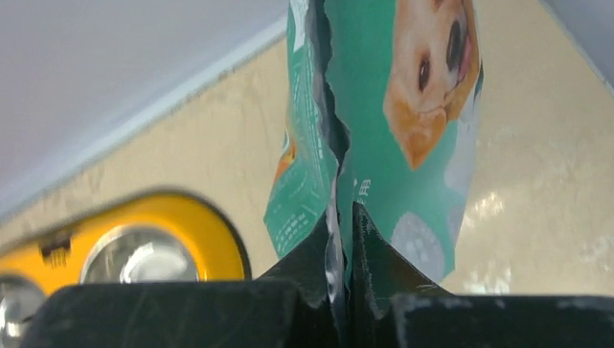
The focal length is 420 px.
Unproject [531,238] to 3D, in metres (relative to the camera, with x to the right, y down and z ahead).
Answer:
(0.228, 0.066, 0.401)

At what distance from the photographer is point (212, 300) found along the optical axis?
1.38 inches

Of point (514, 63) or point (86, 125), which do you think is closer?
point (514, 63)

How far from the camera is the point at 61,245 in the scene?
497 mm

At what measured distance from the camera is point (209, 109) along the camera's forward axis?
0.51 meters

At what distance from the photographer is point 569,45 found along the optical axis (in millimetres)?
410

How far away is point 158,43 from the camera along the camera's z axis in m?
0.45

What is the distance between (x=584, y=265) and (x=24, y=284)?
601 millimetres

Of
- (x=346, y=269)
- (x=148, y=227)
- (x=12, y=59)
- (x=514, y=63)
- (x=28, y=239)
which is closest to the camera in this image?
(x=346, y=269)

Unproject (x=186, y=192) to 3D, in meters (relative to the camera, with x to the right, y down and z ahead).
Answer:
(-0.139, 0.021, 0.505)

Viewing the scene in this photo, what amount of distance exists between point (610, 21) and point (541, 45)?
69 millimetres

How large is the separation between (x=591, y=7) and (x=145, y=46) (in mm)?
450

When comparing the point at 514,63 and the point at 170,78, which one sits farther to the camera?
the point at 170,78

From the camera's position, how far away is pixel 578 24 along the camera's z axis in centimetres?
39.8

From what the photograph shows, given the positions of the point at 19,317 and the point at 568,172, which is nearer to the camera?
the point at 568,172

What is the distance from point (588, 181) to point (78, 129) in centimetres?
56.9

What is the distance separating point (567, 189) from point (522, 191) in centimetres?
4.4

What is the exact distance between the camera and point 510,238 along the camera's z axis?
40.6 cm

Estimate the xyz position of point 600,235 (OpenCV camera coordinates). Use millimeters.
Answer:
(292, 62, 384)

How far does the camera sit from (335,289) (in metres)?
0.08

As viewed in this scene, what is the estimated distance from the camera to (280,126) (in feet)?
1.59

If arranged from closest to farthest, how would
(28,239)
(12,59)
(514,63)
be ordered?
1. (12,59)
2. (514,63)
3. (28,239)

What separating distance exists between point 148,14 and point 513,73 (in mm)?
375
